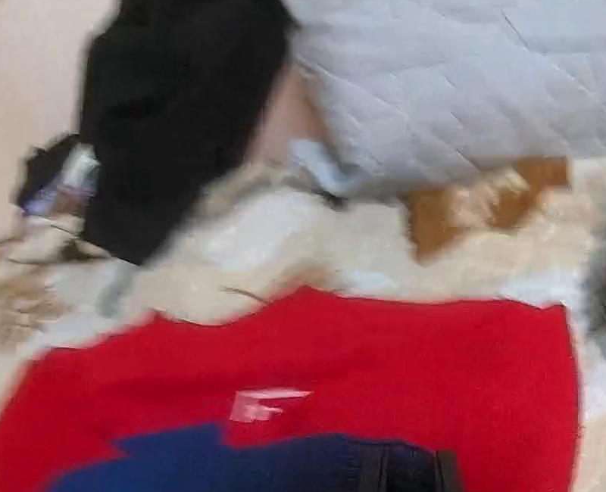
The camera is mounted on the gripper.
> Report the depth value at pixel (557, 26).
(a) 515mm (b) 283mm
(b)
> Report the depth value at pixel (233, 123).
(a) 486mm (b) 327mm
(a)
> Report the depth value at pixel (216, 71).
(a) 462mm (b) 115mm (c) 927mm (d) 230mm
(a)
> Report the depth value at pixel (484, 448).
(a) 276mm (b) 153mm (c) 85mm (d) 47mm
(b)
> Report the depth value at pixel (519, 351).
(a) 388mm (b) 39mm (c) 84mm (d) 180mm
(d)
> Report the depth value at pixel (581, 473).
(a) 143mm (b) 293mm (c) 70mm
(a)
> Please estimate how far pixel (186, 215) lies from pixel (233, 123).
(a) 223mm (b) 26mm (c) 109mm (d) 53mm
(c)
